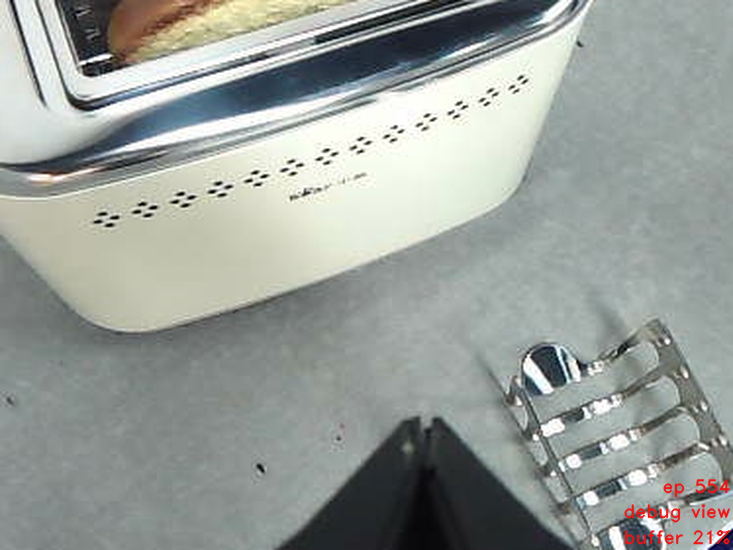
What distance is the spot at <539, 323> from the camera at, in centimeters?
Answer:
45.9
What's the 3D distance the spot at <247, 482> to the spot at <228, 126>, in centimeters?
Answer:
20.3
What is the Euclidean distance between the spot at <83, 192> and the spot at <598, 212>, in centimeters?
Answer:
28.9
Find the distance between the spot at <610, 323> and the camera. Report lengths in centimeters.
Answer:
45.9
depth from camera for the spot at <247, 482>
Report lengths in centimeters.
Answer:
43.0
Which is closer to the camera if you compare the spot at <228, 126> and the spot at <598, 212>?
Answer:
spot at <228, 126>
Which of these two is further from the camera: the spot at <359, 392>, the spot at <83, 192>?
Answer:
spot at <359, 392>
